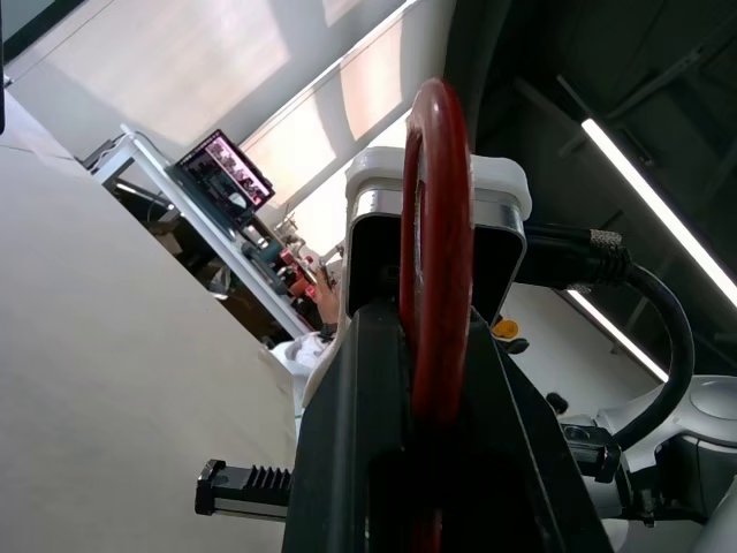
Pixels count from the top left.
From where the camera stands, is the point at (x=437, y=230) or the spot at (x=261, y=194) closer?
the point at (x=437, y=230)
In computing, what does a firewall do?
Filters network traffic
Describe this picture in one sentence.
A tilted close-up from a robot's gripper shows a red rounded object between dark jaws, with a cable, a table with a screen, and ceiling lights in the background.
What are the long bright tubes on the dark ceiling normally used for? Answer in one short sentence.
They are used to light up a room.
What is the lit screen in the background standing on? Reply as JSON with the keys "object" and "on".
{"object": "lit screen", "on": "table"}
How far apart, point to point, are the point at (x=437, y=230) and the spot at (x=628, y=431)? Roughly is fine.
0.14 m
